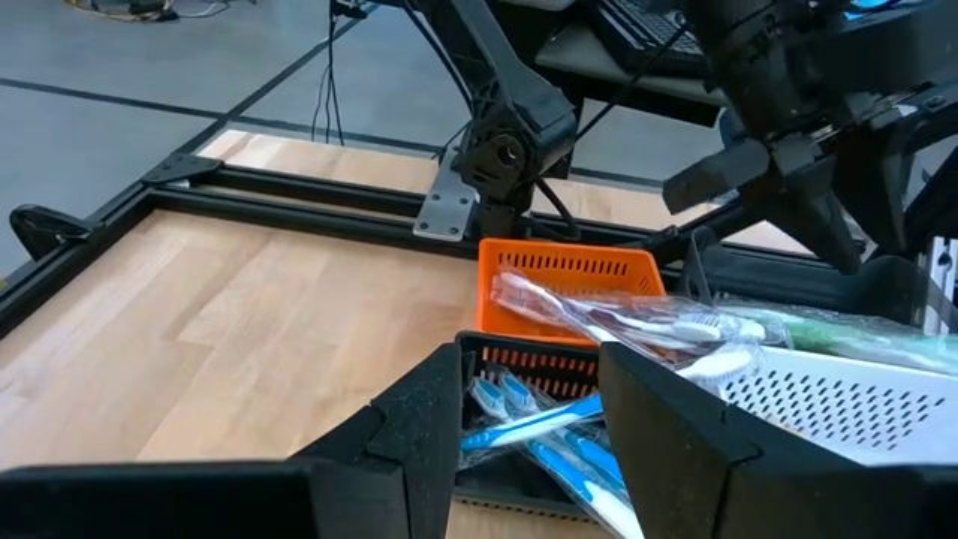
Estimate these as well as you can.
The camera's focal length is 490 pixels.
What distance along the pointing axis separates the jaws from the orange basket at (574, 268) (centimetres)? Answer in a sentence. The fingertips would draw even with the orange basket at (574, 268) after a forward move of 31.0 cm.
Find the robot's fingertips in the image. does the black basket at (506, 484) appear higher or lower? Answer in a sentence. In the image, the black basket at (506, 484) appears lower than the robot's fingertips.
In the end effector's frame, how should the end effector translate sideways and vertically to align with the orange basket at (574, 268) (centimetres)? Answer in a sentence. Aligning the claw with the orange basket at (574, 268) in the gripper's own frame takes 6.9 cm to the right and 8.7 cm down.
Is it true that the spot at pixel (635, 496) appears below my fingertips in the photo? Yes.
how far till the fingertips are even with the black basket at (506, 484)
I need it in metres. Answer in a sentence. For the fingertips to be even with the black basket at (506, 484), the arm must advance 0.150 m.
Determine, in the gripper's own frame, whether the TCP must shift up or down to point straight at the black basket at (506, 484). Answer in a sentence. To aim directly at the black basket at (506, 484), the end effector must shift, in its own frame, down.
